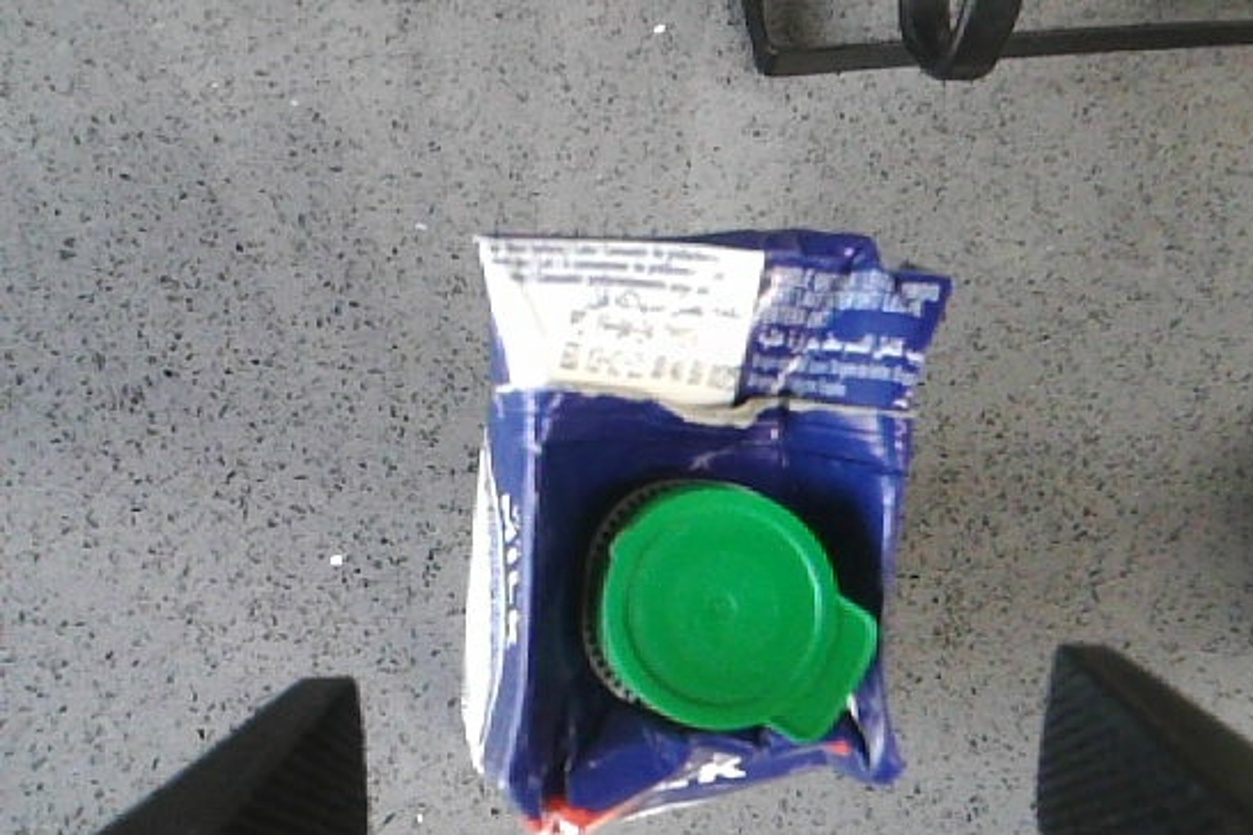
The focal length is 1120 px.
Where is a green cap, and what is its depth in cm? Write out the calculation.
Location: (726, 627)
Opposite edges: (609, 553), (860, 678)
Size in the image = √((860 - 609)² + (678 - 553)²) = 280 px
Actual size ≈ 3.8 cm
Distance = focal length · actual size / size in the image = 1120 · 3.8 / 280 = 15.2 cm
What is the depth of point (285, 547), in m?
0.336
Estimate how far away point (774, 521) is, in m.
0.156
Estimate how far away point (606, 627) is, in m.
0.152
